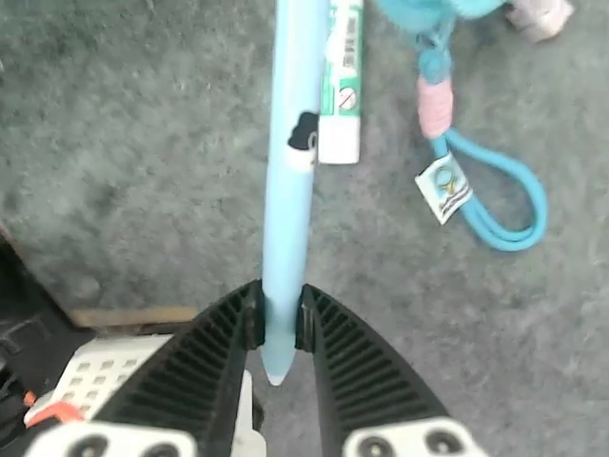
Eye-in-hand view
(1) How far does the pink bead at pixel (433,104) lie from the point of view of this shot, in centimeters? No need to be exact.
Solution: ~20 cm.
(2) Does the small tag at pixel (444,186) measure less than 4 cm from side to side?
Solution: Yes.
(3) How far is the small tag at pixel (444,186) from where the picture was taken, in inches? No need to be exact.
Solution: ~9 in.
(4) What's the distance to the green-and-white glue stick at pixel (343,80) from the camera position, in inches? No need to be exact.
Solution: ~8 in.
